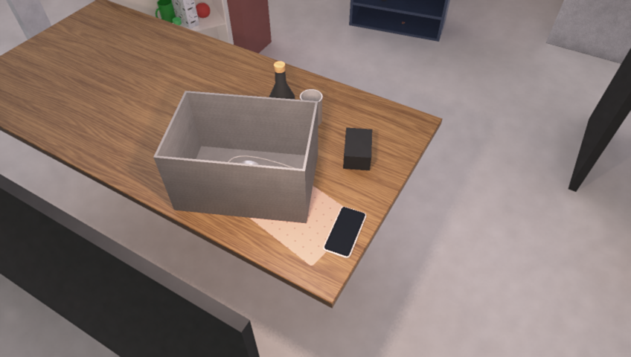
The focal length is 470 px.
Q: How far into the scene is point (219, 74), counting from the camera, in feet?
A: About 5.7 feet.
Q: Could you check if the box located at (358, 149) is closer to the camera than 3 feet? Write 1 for yes and 0 for no.
A: 0
Q: What's the camera depth reading for the phone located at (344, 232), in feet?
A: Around 4.2 feet.
Q: What is the distance between the camera and point (164, 115), in feet?
A: 5.2 feet or so.
Q: what depth is point (251, 205) at
In feet, please.
A: Estimated at 4.1 feet.
Q: point (588, 314) vs point (190, 198), which is further away
A: Looks like point (588, 314).
Q: Let me know whether point (85, 140) is farther from the camera than 10 feet. Write 1 for yes and 0 for no.
A: 0
Q: So how far away from us is point (261, 158) in this picture, in feet?
A: Looks like 4.8 feet.
